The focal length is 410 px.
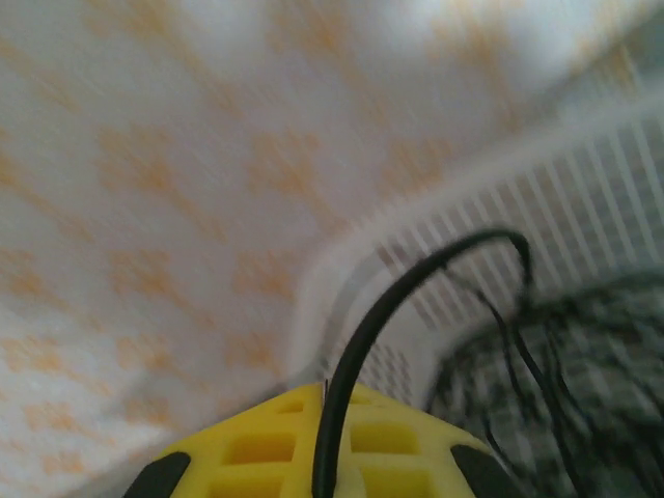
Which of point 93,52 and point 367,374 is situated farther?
point 367,374

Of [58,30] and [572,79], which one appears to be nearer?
[58,30]

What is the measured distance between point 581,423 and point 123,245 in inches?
12.19

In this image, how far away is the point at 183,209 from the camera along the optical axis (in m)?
0.29

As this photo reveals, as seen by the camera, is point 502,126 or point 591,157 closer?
point 591,157

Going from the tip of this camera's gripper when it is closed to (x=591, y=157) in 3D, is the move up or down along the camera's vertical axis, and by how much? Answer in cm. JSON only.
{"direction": "up", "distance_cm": 8.4}

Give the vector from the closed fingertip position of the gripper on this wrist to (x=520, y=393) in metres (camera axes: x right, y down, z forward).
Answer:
(0.112, 0.050, 0.144)

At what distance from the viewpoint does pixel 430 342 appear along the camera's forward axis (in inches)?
11.51

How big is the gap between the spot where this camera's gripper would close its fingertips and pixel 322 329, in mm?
183

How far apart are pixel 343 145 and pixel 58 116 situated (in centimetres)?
17.4

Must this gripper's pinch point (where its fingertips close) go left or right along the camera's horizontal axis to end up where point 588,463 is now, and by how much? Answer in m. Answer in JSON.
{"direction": "right", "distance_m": 0.126}

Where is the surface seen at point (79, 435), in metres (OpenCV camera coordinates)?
(-0.266, 0.199, 0.433)

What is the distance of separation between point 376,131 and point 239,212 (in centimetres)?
11.1

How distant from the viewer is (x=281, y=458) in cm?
7.1

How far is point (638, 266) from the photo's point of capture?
0.24 meters

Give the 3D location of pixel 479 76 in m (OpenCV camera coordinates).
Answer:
(0.096, -0.109, 0.254)

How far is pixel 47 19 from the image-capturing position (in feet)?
0.69

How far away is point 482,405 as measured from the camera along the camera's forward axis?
24.6 cm

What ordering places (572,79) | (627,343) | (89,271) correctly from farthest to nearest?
(89,271) > (572,79) > (627,343)

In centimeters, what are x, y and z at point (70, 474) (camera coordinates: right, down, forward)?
(-30.3, 26.5, 47.6)

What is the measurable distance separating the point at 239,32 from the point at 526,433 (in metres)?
0.27

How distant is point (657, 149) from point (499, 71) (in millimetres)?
100

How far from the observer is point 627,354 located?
0.716 ft

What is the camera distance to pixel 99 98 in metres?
0.24

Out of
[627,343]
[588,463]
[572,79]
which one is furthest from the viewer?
[572,79]

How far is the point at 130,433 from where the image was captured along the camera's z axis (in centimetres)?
44.1

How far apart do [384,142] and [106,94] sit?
0.566 feet
